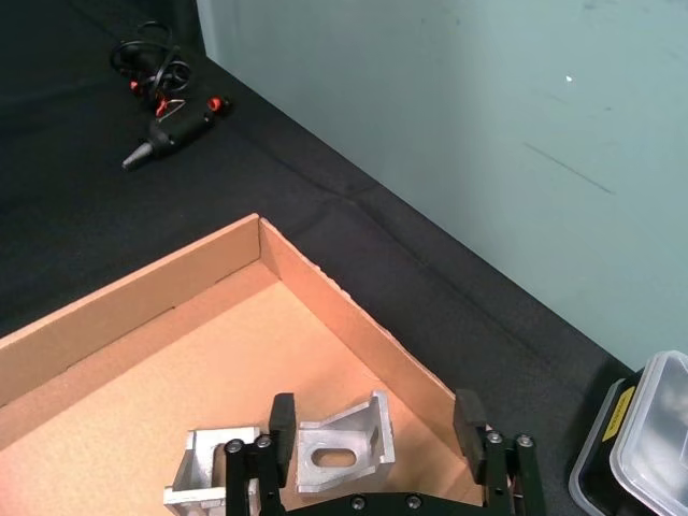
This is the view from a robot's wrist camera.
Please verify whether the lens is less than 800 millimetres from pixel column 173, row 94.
yes
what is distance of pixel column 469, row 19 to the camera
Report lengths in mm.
about 496 millimetres
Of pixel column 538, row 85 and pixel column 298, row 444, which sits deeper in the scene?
pixel column 538, row 85
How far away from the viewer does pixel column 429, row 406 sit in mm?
about 227 millimetres
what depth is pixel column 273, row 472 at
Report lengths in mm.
about 125 millimetres
